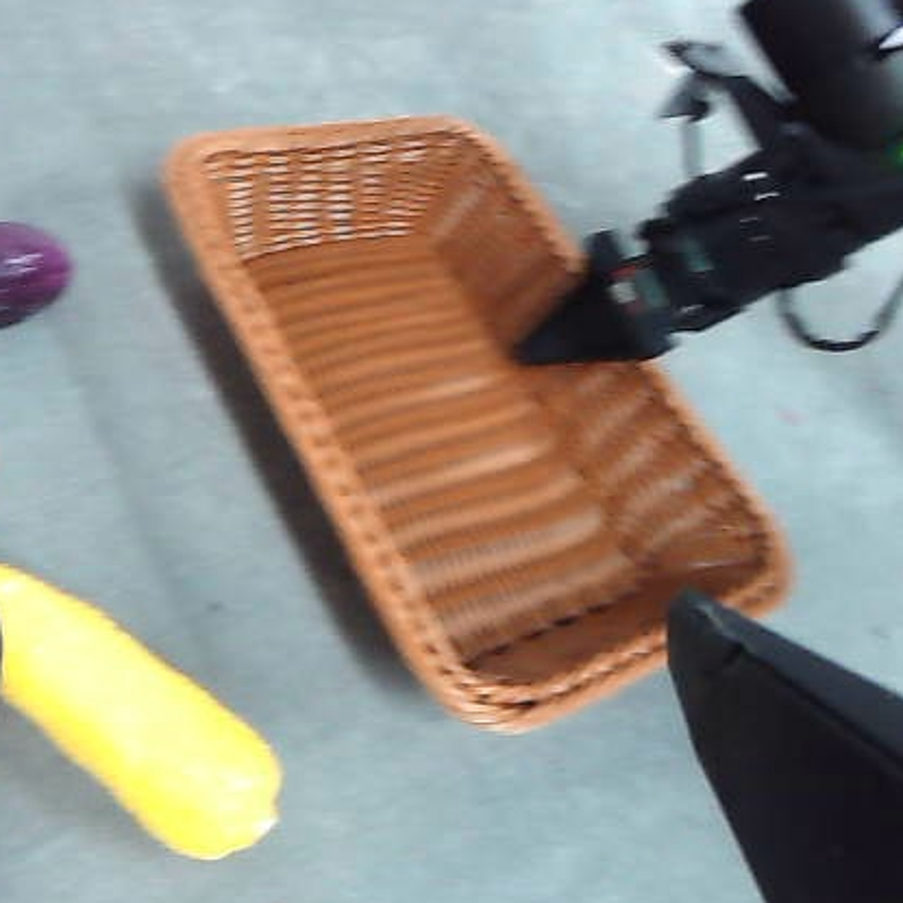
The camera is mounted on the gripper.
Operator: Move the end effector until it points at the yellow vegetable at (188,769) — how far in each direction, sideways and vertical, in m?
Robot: left 0.048, then down 0.142
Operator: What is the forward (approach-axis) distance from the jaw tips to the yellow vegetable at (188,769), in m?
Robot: 0.145
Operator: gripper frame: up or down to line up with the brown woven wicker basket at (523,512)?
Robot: down
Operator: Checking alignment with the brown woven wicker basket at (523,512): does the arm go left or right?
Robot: right
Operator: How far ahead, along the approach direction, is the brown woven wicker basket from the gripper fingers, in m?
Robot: 0.317
